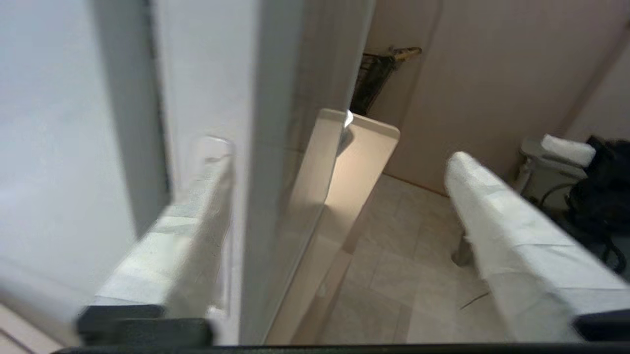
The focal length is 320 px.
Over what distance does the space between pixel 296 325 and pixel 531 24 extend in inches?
77.31

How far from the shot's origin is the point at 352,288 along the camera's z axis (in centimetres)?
157.1

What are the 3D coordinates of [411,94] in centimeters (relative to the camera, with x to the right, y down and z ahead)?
(63.4, -55.8, 206.3)

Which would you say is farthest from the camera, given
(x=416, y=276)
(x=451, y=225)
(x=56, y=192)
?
(x=451, y=225)

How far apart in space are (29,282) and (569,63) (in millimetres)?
2233

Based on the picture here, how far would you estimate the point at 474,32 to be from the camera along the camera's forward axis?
69.49 inches

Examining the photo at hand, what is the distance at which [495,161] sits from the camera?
2.055m

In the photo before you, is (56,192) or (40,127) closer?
(40,127)

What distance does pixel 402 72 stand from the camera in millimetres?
2016

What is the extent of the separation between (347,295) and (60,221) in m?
1.451

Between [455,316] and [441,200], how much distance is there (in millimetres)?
946

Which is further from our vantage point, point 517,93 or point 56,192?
point 517,93

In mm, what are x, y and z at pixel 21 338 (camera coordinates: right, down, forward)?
(-302, 163, 333)

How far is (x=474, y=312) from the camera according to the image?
1.644 m

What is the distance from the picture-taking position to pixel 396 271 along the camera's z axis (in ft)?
5.664

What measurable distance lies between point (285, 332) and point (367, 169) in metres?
0.462

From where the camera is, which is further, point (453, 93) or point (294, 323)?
point (453, 93)

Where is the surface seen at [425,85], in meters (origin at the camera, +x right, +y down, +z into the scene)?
(0.706, -0.601, 2.004)

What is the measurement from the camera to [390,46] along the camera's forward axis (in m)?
1.981

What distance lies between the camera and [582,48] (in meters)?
1.617

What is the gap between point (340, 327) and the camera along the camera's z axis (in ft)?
4.606

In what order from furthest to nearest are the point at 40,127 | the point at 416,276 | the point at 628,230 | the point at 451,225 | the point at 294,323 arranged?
the point at 451,225
the point at 416,276
the point at 628,230
the point at 294,323
the point at 40,127

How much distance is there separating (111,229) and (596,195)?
66.7cm
